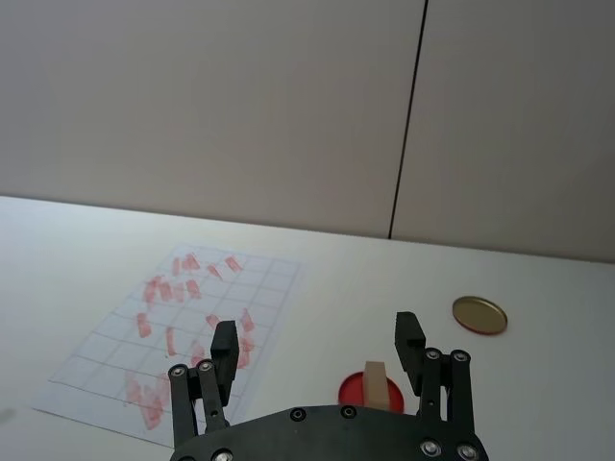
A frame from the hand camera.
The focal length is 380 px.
depth from camera for the flat round gold disc
Use centimeters.
Somewhere near 49.0cm.

Does a 10cm opening suffice to grasp the flat round gold disc across its width?
Yes.

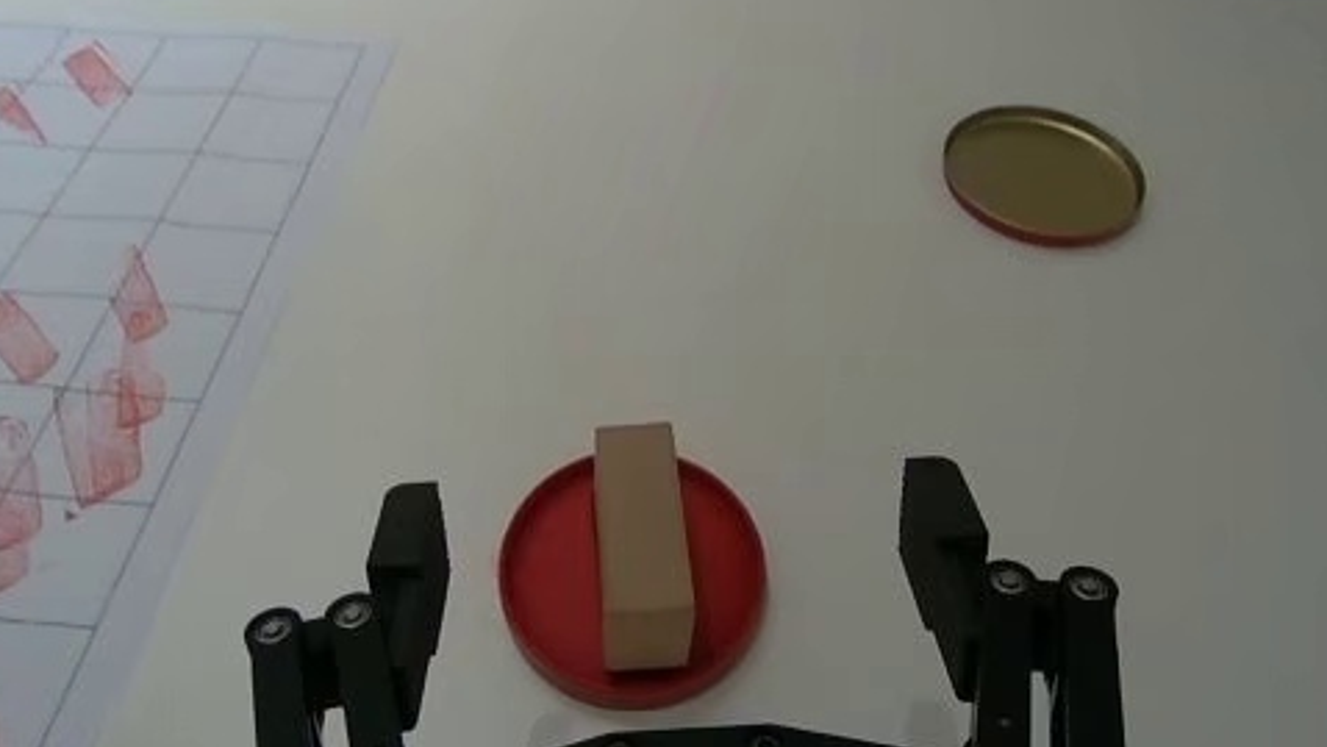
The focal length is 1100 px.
depth from camera for the stamp
Use centimeters.
Somewhere near 25.7cm.

Does a 4.4cm opening suffice to grasp the stamp across its width?
Yes.

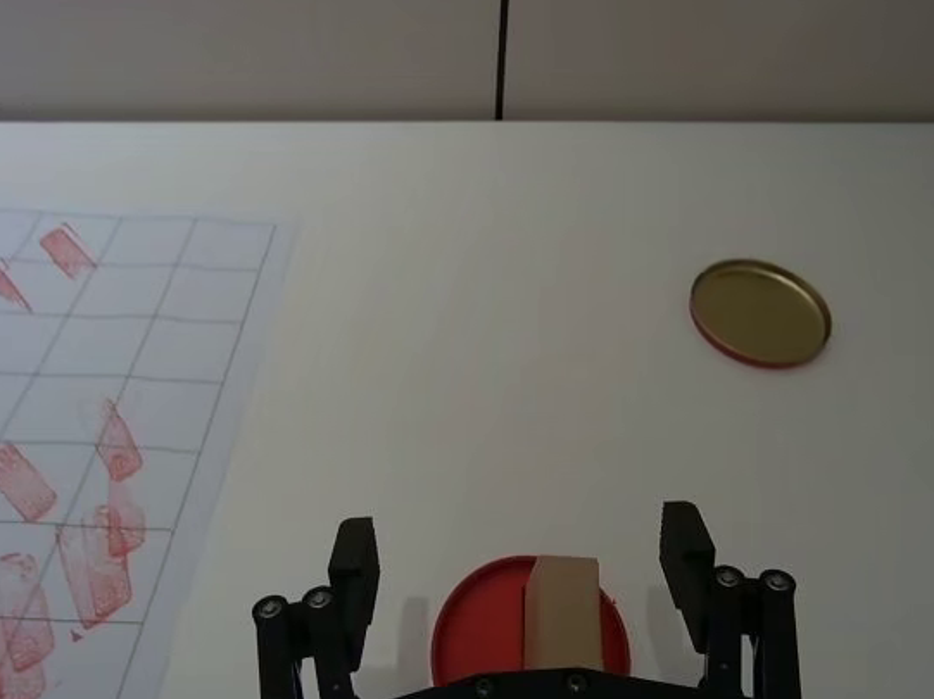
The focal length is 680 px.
depth from camera for the flat gold disc
Use centimeters.
Somewhere near 33.1cm.

Does a 20cm opening suffice to grasp the flat gold disc across its width?
Yes.

